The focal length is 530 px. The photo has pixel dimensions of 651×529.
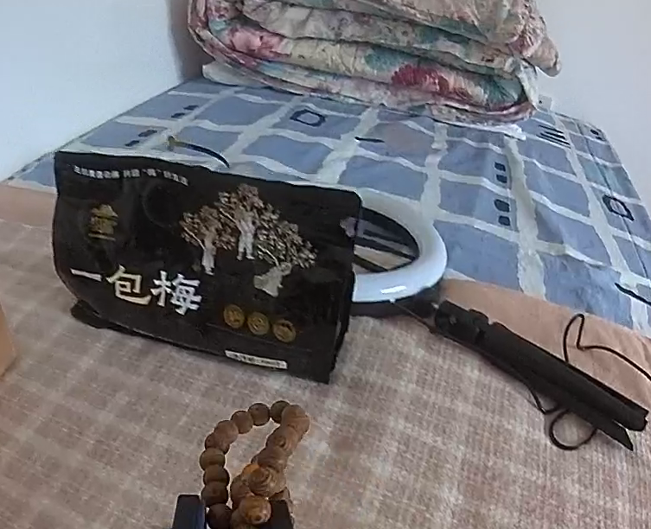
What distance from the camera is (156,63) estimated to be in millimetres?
1046

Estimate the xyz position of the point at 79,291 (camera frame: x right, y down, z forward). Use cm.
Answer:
(-19.7, 1.7, 39.9)

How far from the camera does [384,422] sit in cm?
36.9

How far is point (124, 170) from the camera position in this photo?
0.36m

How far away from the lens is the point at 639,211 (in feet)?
2.88

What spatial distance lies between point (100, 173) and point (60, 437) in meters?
0.20

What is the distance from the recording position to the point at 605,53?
4.116 ft

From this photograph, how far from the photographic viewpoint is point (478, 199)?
76.3 cm

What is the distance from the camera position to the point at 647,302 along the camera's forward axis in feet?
1.97

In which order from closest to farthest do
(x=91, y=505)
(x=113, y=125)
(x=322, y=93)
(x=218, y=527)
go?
(x=218, y=527) < (x=91, y=505) < (x=113, y=125) < (x=322, y=93)

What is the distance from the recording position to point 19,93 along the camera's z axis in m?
0.70

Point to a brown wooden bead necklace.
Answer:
[253,464]

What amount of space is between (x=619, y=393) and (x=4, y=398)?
498 mm

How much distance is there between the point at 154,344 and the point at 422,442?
22.4 cm

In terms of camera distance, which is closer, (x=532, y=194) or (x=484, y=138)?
(x=532, y=194)

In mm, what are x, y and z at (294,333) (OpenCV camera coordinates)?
(-22, 48, 371)

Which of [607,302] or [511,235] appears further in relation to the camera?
[511,235]

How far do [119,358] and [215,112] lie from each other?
0.67 metres
